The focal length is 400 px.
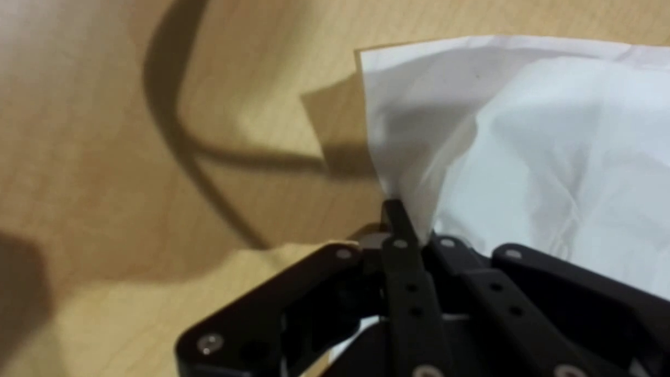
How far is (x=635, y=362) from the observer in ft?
0.308

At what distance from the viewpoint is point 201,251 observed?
0.520 feet

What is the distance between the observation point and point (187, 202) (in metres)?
0.152

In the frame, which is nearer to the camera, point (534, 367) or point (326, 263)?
point (534, 367)

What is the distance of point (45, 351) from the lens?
15.6 cm

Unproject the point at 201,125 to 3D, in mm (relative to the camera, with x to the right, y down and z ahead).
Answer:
(-48, -23, 145)

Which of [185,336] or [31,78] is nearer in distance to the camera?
[185,336]

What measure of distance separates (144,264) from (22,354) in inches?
2.32

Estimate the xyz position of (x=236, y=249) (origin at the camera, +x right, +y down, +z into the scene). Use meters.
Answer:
(-0.040, 0.025, 0.162)

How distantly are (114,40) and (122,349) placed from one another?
120 mm

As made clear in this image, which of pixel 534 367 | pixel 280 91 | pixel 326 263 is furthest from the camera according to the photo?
pixel 280 91

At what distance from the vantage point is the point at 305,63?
147 mm

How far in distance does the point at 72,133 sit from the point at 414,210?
12.5cm

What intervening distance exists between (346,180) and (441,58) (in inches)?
2.31

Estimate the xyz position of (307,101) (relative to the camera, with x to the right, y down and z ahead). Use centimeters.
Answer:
(-1.1, -3.3, 15.1)

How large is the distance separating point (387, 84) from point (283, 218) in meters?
0.066

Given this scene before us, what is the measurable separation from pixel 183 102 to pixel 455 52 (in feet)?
0.331

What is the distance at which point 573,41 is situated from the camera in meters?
0.166

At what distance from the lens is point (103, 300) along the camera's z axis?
0.156 meters

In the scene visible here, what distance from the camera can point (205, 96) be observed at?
0.468ft

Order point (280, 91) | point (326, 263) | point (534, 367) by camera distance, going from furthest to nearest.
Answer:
point (280, 91)
point (326, 263)
point (534, 367)

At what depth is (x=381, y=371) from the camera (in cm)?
8.1
